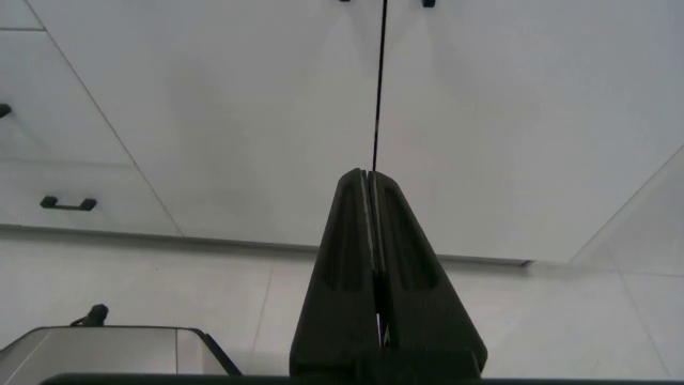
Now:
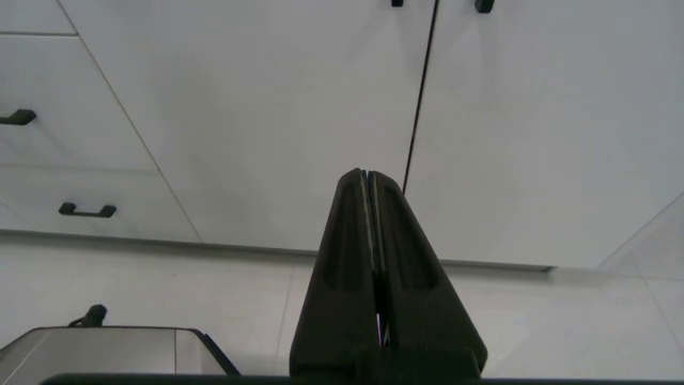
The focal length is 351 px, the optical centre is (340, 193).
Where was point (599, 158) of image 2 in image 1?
[560, 152]
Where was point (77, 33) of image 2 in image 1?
[44, 28]
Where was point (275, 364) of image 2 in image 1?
[251, 359]
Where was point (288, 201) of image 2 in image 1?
[262, 195]
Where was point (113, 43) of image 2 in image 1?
[81, 38]
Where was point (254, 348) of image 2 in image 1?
[233, 339]
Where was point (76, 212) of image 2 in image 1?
[57, 205]
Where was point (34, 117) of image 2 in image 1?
[10, 110]
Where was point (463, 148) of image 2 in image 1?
[427, 141]
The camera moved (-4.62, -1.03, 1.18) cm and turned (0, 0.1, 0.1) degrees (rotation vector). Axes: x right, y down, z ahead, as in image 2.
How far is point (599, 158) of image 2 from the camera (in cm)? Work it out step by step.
In image 1: (560, 152)
Lens distortion: small
Without the rotation = (560, 152) rotated by (0, -0.1, -0.1) degrees = (559, 152)
Disparity in x = 559 - 599 = -40 px
Pixels from centre = 559 - 340 = 219 px
Depth = (focal length × move right - pixels from centre × move ahead) / disparity = (351 × (-4.62) - 219 × 1.18) / (-40) = (-1621.62 - 258.42) / (-40) = -1880.04 / (-40) = 47.0 cm
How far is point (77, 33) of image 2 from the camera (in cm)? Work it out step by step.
In image 1: (44, 28)
Lens distortion: small
Without the rotation = (44, 28) rotated by (0, -0.1, -0.1) degrees = (43, 28)
Disparity in x = 43 - 77 = -34 px
Pixels from centre = 43 - 340 = -297 px
Depth = (focal length × move right - pixels from centre × move ahead) / disparity = (351 × (-4.62) - (-297) × 1.18) / (-34) = (-1621.62 - (-350.46)) / (-34) = -1271.16 / (-34) = 37.4 cm
